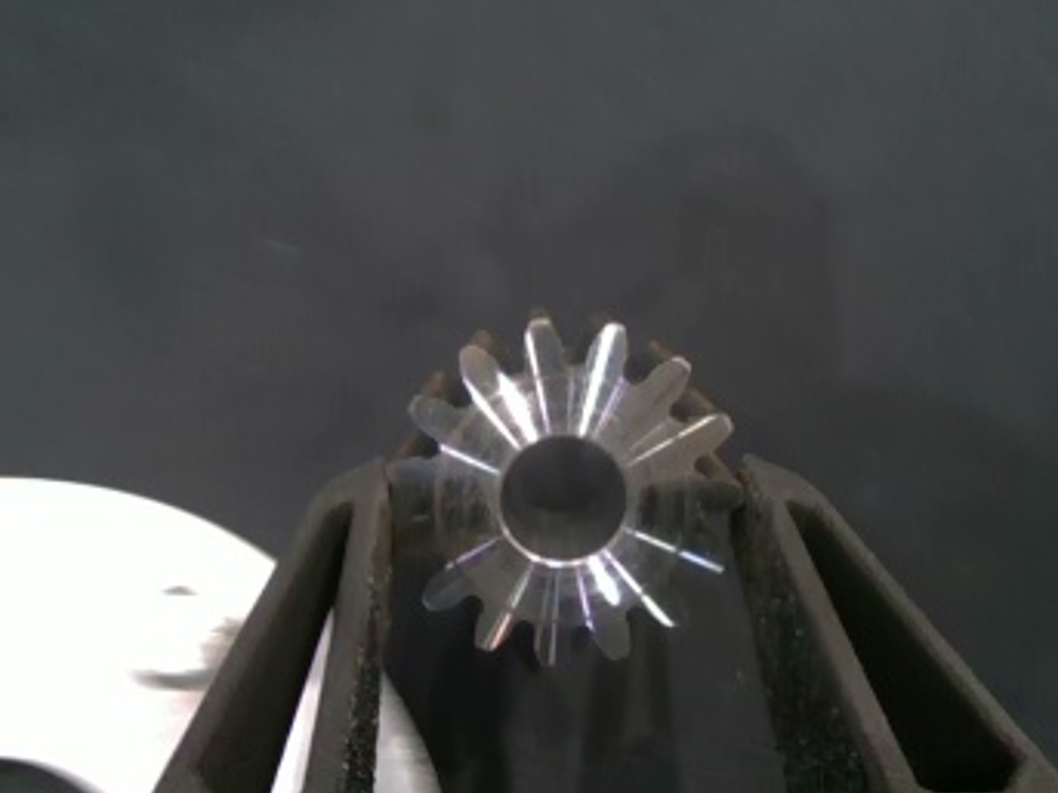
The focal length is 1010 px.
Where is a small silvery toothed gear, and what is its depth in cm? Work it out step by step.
Position in the image: (559, 473)
Opposite edges: (433, 489), (701, 489)
Apparent span = 701 - 433 = 268 px
Actual span: about 3.1 cm
Distance from the camera = focal length * actual span / apparent span = 1010 * 3.1 / 268 = 11.7 cm
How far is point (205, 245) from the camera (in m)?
0.172
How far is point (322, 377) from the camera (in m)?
0.171
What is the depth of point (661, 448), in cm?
11.5
